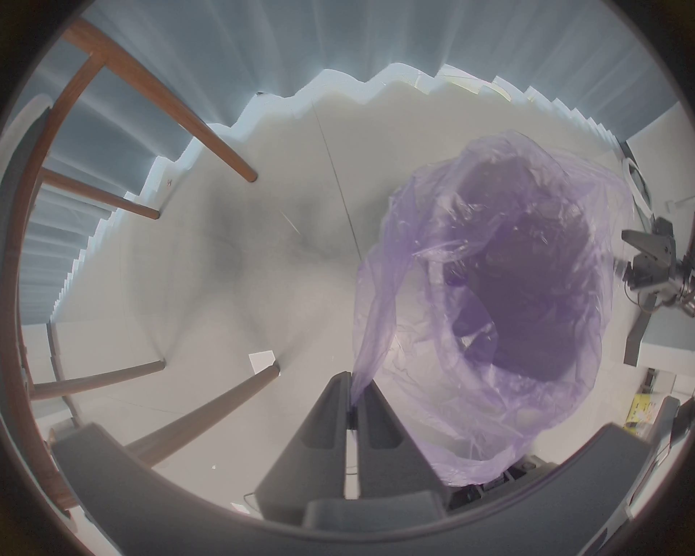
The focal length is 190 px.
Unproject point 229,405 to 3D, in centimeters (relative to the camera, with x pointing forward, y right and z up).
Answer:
(18.0, -14.4, -15.6)

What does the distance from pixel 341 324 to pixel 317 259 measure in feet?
0.431

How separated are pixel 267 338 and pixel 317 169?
36.7cm

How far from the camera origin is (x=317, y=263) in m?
0.356

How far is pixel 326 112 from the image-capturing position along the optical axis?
1.225 feet

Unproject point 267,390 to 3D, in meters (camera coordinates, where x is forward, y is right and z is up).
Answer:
(0.345, -0.169, -0.237)

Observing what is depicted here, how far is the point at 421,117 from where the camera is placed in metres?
0.363

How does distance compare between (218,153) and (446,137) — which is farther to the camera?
(446,137)

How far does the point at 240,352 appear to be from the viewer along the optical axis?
352 mm

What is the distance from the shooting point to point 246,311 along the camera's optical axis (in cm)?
35.6

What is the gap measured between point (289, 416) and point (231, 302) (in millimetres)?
275

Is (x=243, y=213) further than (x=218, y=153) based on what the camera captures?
Yes

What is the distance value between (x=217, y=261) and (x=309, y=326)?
9.89 inches

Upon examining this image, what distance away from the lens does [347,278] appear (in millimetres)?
352

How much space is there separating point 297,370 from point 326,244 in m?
0.256

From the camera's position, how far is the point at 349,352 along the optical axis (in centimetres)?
34.3

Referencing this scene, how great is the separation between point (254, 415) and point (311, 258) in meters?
0.376

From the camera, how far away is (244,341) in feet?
1.157

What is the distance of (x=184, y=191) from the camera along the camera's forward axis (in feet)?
1.254

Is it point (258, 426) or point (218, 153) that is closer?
point (218, 153)

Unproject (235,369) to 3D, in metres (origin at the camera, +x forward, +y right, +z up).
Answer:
(0.350, -0.244, -0.199)
